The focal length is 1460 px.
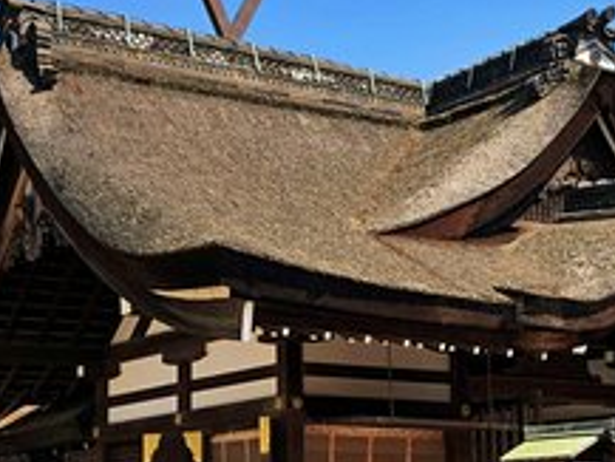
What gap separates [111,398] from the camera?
15913 millimetres

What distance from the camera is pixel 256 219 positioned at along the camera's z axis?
1327 centimetres

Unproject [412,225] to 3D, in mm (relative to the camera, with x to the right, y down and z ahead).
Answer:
(1030, -55, 14269)

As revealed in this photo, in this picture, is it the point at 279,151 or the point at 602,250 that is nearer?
the point at 602,250

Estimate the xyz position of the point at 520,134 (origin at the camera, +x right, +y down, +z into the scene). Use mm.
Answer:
(2279, -1032, 15580)

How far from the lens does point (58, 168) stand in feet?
44.9

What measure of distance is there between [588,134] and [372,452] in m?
4.95

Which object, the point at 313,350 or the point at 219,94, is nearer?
the point at 313,350

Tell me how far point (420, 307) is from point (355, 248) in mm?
1346

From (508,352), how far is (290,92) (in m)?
5.80

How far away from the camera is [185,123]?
1592 cm

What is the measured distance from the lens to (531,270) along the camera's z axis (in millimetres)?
13680

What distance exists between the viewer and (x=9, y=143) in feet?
48.3

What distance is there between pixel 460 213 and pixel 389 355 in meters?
1.73

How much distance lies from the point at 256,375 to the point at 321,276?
2103mm

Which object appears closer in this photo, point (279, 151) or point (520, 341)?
point (520, 341)

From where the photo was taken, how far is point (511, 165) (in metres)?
14.9

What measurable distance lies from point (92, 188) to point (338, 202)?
296 centimetres

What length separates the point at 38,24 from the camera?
1563 centimetres

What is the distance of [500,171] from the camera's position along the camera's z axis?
14853 mm

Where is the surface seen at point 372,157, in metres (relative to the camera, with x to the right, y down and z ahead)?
(0.77, -0.86, 17.12)
